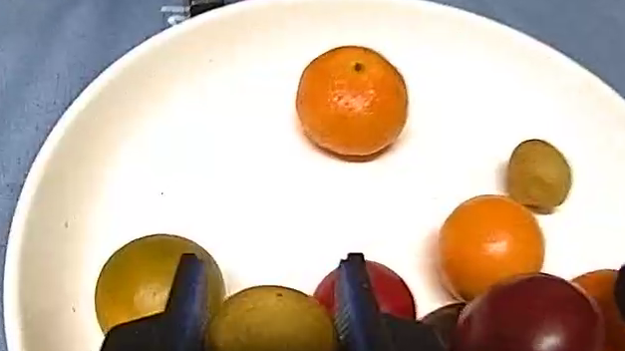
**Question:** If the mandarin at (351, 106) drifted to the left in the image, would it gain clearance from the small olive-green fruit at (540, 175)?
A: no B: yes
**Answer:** B

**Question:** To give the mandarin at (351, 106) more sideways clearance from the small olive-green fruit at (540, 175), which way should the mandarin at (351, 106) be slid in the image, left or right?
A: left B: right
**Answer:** A

